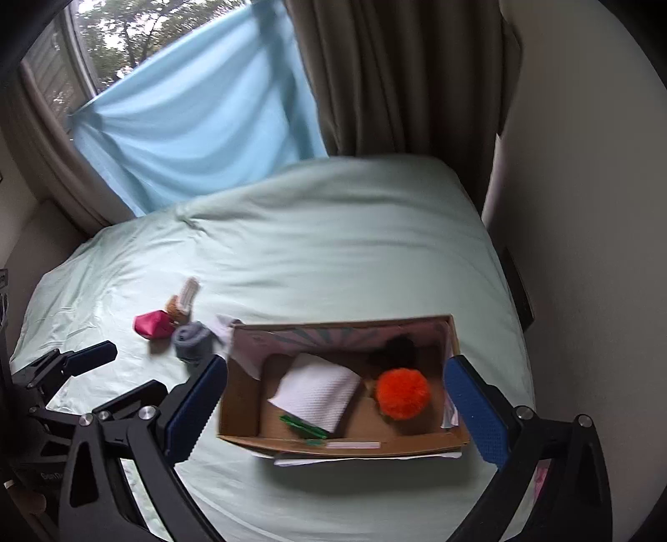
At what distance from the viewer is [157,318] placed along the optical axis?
459mm

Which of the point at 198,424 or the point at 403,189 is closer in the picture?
the point at 198,424

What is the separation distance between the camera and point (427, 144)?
672 mm

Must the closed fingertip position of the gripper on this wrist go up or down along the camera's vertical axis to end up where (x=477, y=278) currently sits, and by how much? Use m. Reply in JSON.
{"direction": "up", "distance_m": 0.049}

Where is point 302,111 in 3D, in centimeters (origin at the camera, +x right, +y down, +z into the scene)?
(-11.2, -62.3, 75.7)

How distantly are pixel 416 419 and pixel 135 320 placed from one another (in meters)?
0.611

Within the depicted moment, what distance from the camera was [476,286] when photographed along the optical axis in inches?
16.38

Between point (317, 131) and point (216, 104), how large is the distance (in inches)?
16.16

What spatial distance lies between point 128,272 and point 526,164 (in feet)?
4.087

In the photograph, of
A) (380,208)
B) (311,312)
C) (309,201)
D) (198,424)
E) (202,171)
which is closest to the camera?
(198,424)

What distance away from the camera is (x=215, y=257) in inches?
23.87

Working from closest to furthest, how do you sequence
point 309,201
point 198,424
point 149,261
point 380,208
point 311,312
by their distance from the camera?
point 198,424, point 311,312, point 380,208, point 309,201, point 149,261

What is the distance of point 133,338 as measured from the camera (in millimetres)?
519

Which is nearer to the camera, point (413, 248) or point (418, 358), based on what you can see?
point (418, 358)

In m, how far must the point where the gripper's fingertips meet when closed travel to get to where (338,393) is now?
0.243

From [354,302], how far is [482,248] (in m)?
0.285

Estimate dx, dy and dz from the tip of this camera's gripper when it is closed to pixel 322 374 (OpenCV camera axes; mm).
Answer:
(-18, 93, 226)

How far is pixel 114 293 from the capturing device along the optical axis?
0.637 metres

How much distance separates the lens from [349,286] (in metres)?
0.476

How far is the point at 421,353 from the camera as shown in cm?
37.1

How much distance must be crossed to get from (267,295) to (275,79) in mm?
737

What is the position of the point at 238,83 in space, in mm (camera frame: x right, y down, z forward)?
(-334, -706, 639)

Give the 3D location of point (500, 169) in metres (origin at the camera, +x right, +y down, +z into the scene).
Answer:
(0.494, -0.344, 0.587)

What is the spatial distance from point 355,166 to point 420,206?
20.0cm

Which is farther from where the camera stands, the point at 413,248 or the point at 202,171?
the point at 202,171

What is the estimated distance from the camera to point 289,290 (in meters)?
0.498

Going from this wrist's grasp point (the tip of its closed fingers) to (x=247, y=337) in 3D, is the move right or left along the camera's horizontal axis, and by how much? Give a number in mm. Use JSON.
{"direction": "left", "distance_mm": 135}
